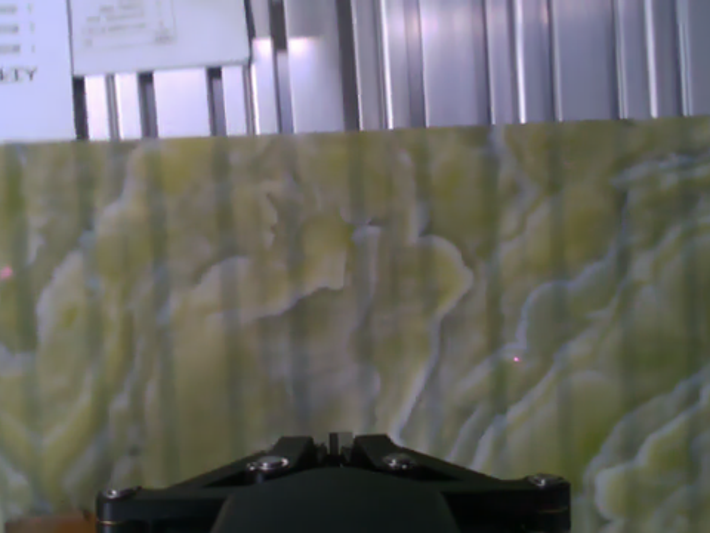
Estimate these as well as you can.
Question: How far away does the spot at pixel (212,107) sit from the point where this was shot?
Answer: about 15.3in

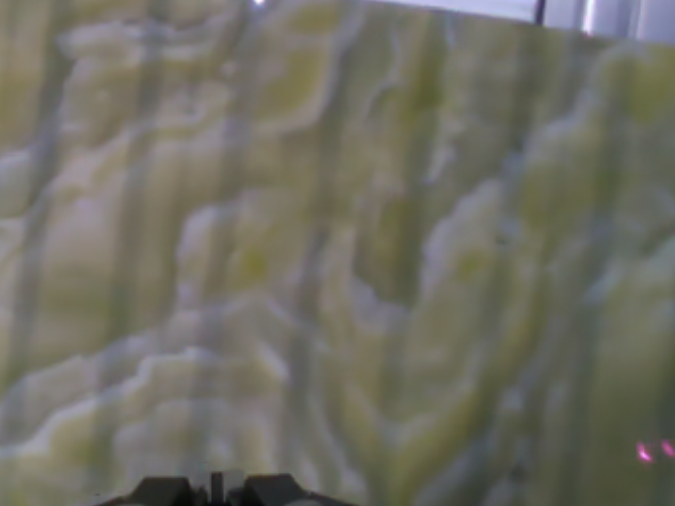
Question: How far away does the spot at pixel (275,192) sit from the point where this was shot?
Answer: about 15.0in

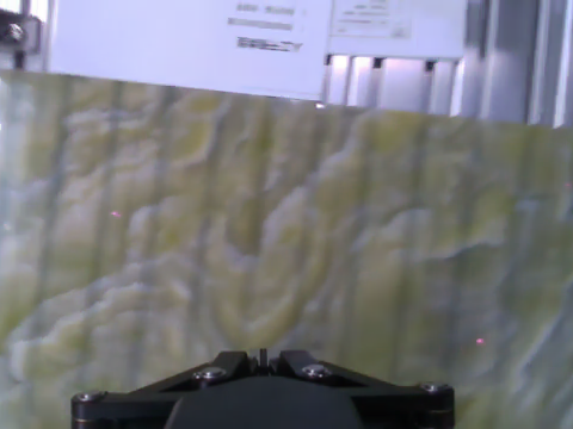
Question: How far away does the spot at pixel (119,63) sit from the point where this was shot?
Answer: about 16.2in

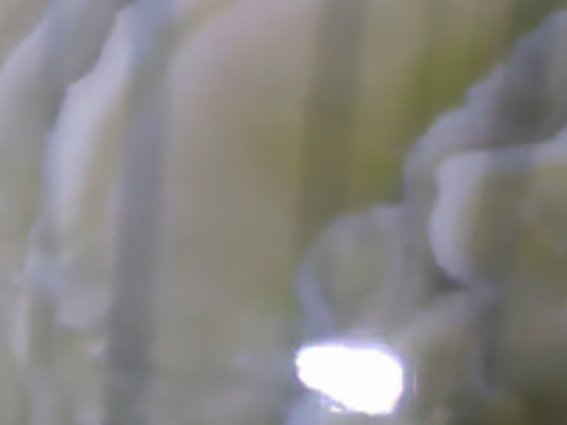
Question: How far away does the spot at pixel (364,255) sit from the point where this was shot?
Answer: about 10.9in

